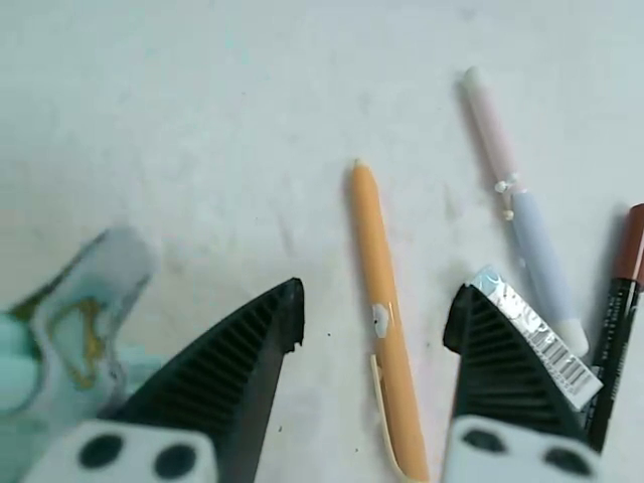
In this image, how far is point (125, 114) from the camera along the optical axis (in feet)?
0.726

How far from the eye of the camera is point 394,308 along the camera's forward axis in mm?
189

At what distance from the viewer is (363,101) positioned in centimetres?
23.5

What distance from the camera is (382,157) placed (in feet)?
0.734

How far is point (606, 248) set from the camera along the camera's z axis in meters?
0.214

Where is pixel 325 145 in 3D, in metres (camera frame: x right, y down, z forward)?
(-0.003, -0.047, 0.223)

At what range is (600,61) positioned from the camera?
0.840 ft

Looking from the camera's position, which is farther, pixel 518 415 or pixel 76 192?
pixel 76 192

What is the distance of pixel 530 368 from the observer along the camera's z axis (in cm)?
9.6

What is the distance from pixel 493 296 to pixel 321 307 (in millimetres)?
71

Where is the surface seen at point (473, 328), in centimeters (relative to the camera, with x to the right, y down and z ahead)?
(3.5, 2.1, 11.2)

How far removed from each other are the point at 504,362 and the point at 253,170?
150 mm

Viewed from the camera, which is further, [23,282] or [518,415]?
[23,282]

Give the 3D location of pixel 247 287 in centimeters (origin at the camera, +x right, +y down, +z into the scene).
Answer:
(-3.6, 2.0, 19.4)

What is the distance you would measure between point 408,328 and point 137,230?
0.411 feet

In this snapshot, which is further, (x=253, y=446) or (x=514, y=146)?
(x=514, y=146)

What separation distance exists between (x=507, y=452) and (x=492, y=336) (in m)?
0.038

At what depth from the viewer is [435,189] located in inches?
8.64

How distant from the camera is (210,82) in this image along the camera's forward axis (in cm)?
23.2

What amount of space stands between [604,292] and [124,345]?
0.208 meters

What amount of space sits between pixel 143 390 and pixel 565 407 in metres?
0.080
